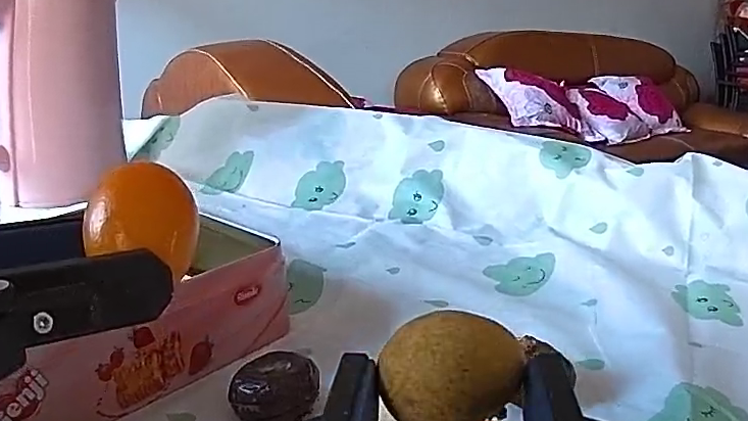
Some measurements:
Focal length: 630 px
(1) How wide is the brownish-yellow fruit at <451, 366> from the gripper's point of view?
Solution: ~2.7 centimetres.
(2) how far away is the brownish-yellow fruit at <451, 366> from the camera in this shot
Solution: ~11.4 centimetres.
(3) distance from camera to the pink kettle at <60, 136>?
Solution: ~48.9 centimetres.
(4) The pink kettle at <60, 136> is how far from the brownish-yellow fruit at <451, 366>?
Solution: ~52.2 centimetres.
